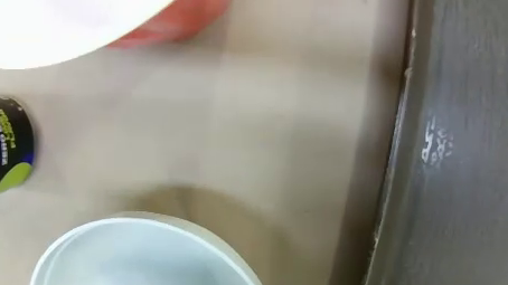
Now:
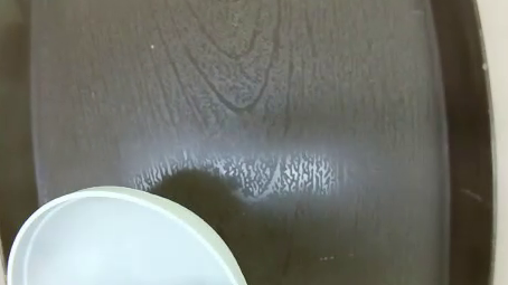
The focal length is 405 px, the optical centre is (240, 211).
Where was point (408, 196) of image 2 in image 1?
out of view
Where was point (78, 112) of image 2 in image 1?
[500, 44]
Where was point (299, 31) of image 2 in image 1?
out of view
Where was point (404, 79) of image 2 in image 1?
out of view
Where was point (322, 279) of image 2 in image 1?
out of view
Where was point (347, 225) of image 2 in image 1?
out of view
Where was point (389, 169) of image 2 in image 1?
out of view
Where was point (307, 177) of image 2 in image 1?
out of view
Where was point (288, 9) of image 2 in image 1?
out of view
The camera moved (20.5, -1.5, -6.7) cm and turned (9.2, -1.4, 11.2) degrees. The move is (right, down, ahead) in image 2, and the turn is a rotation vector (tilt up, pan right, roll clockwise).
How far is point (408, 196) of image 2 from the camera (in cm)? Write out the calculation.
Match in image 1: out of view, so can't triangulate
Depth ≈ 21.3 cm
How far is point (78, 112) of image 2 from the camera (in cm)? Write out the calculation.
Match in image 1: (500, 44)
Lens distortion: too large to triangulate
Depth ≈ 22.4 cm
